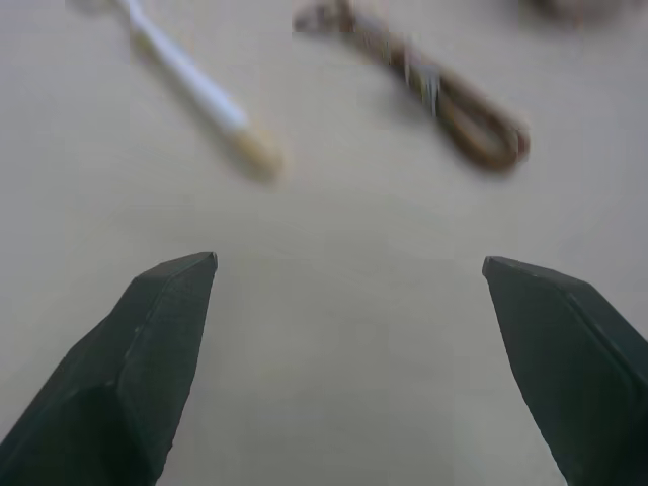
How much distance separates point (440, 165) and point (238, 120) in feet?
0.285

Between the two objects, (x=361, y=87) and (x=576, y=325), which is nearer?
(x=576, y=325)

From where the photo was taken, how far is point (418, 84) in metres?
0.190

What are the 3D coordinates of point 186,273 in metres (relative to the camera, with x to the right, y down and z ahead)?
(-0.028, 0.006, 0.082)

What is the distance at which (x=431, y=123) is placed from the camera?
0.587 feet

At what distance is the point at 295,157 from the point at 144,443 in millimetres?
124

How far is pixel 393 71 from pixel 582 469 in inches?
7.03

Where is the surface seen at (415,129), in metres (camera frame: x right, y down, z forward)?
(0.041, -0.051, 0.177)

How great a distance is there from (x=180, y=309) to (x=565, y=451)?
0.073m

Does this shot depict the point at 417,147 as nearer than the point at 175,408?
No

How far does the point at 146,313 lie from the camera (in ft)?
0.212

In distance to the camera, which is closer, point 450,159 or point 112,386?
point 112,386

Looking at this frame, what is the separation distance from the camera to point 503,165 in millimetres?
166

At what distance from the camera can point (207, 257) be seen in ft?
0.318

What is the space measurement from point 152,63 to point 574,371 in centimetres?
20.7

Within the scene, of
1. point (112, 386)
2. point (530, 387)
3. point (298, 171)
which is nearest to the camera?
point (112, 386)

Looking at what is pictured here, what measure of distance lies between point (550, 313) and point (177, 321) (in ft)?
0.228

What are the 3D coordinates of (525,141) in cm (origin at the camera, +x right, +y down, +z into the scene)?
(8.9, -4.6, 17.5)

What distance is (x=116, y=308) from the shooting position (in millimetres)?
66

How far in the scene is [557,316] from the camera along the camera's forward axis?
0.236ft

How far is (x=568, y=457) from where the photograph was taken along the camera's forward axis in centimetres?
6.6

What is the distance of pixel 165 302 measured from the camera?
0.229ft

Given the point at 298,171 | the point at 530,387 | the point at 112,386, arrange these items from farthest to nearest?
the point at 298,171 > the point at 530,387 > the point at 112,386
